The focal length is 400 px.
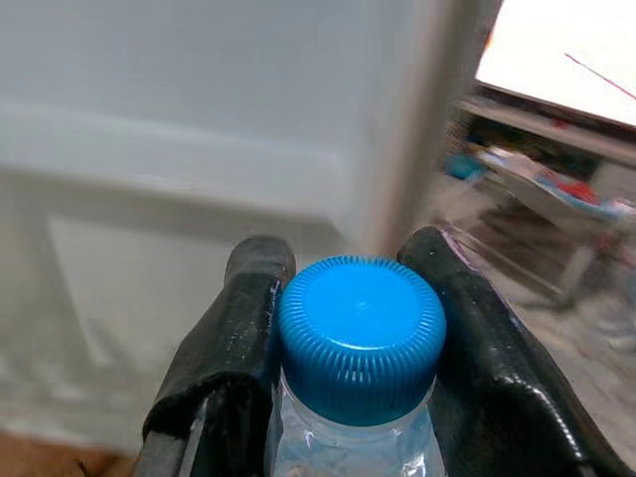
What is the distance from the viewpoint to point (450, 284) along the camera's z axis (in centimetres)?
7.4

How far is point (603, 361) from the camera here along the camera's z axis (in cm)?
93.6

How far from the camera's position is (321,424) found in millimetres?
71

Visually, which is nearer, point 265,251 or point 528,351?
point 528,351

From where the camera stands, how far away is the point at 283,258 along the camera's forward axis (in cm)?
8.5

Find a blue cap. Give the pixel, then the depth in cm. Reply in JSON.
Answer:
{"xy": [360, 327], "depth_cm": 6.7}

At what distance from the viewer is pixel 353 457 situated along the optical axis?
81 mm

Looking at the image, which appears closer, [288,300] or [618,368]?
[288,300]

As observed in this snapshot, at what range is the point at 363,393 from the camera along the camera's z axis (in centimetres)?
6.3

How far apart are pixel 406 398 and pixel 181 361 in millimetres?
37

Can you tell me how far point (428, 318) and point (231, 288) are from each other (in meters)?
0.035

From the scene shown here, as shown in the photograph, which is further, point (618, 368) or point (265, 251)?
point (618, 368)

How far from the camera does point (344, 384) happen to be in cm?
6.3

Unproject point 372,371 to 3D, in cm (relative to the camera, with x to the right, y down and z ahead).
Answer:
(0.9, 2.1, 6.2)

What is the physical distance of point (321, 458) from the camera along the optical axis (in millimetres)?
81

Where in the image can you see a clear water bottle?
[350,453]

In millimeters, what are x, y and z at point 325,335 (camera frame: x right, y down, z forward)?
(1, 17, 65)
